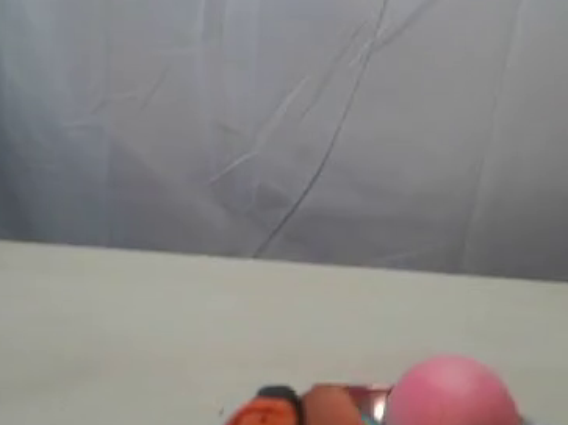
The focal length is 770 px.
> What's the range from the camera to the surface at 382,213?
85.6 centimeters from the camera.
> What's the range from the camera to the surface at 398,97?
80.3 centimeters from the camera.
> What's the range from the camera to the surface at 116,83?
77.6 centimeters from the camera.
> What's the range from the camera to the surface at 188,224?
84.3 centimeters from the camera.
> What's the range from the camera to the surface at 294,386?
52.6 centimeters from the camera.
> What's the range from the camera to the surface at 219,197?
83.3 centimeters from the camera.
